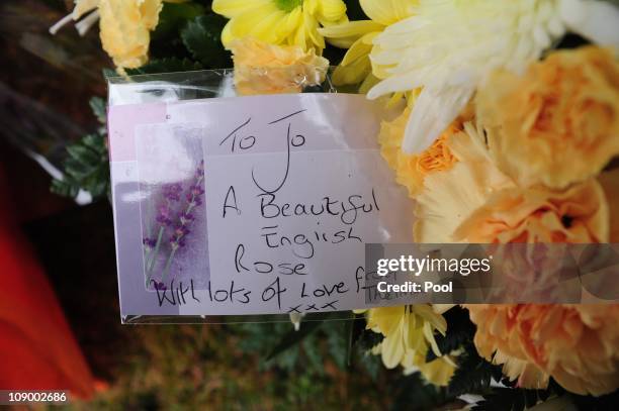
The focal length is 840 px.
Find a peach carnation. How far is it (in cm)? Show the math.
Pixel: (539, 216)
Endpoints: (460, 224), (608, 210)
Apparent span = sqrt((608 - 460)**2 + (224 - 210)**2) = 149 px
True span ~ 4.7 cm
Depth = focal length * true span / apparent span = 840 * 4.7 / 149 = 26.5 cm
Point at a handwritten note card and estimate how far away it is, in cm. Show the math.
Pixel: (256, 205)
Endpoints: (116, 227), (393, 181)
Apparent span = sqrt((393 - 116)**2 + (227 - 181)**2) = 281 px
True span ~ 10.4 cm
Depth = focal length * true span / apparent span = 840 * 10.4 / 281 = 31.1 cm
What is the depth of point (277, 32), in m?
0.319
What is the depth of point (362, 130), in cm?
30.9
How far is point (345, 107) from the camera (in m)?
0.308
